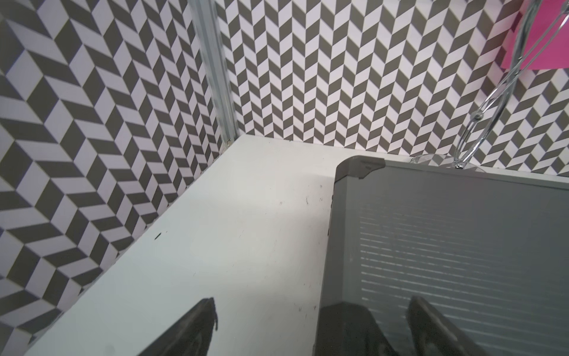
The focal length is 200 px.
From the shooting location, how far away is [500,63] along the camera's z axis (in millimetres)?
340

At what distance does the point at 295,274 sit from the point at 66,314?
23.0cm

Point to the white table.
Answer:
[230, 230]

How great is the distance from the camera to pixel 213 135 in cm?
47.2

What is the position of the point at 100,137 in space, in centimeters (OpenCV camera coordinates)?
(-24.6, -5.4, 25.5)

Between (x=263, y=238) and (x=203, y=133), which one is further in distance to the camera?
(x=203, y=133)

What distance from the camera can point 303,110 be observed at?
0.462 m

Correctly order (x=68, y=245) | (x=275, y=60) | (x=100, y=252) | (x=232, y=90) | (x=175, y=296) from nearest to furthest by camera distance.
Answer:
(x=175, y=296) < (x=68, y=245) < (x=100, y=252) < (x=275, y=60) < (x=232, y=90)

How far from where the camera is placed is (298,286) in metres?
0.208

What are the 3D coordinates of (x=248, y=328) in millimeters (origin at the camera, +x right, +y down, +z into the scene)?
(-39, 123, 178)

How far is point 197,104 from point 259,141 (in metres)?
0.144

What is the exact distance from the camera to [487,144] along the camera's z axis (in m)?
0.417

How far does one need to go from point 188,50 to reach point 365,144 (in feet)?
1.333

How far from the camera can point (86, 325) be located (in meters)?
0.185

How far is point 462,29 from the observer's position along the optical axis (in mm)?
329

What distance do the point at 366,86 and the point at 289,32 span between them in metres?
0.182

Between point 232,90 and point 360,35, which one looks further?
point 232,90

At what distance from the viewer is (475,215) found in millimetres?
171
